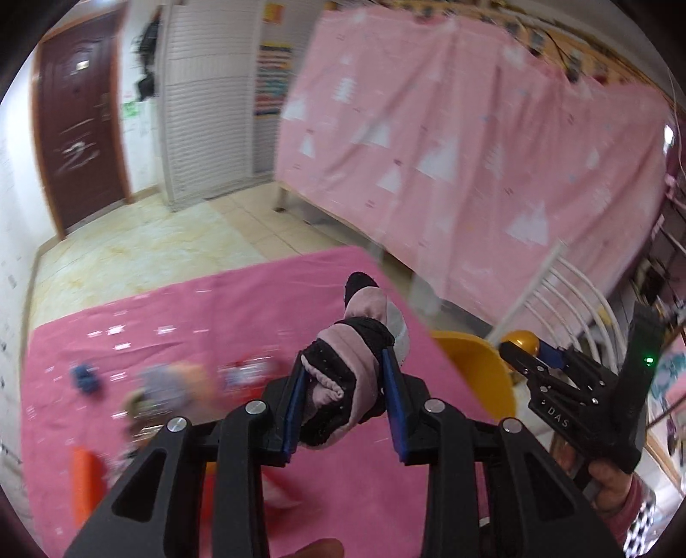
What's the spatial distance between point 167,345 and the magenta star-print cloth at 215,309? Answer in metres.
0.075 metres.
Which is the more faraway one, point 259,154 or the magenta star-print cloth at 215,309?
Point 259,154.
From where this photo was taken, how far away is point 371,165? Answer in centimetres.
124.7 centimetres.
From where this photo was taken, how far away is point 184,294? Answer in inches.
11.7 inches.
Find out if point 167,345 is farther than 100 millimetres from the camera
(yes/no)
Yes.
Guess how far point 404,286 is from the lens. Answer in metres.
1.496 metres.
